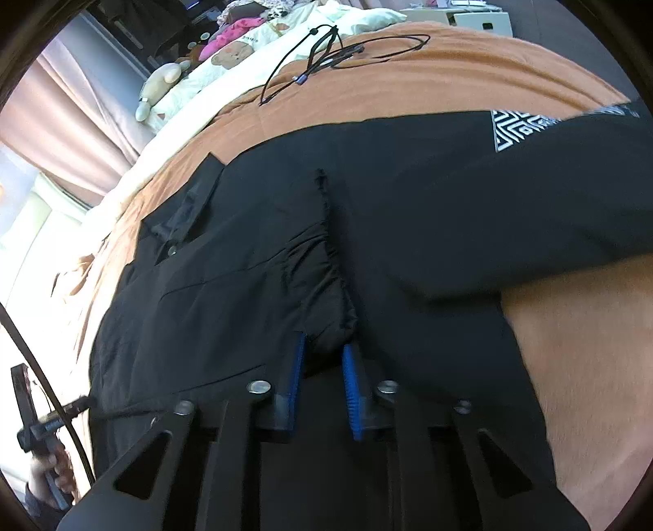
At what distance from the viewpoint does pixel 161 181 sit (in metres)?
0.50

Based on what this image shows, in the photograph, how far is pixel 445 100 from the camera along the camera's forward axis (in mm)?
181

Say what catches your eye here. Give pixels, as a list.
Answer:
- orange bed (408, 78)
- black garment (429, 213)

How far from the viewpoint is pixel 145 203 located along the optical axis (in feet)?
1.62

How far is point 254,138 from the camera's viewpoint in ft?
1.06

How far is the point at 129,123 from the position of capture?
32.03 inches

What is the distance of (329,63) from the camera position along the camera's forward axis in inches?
13.54

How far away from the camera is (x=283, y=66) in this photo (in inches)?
17.96

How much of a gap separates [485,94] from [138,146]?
1.40 meters

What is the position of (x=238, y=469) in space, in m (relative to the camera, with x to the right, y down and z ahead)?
(-0.019, 0.043, 0.041)

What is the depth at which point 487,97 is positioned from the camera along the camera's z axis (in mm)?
157

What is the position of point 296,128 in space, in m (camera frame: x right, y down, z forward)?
(-0.034, -0.182, 0.278)
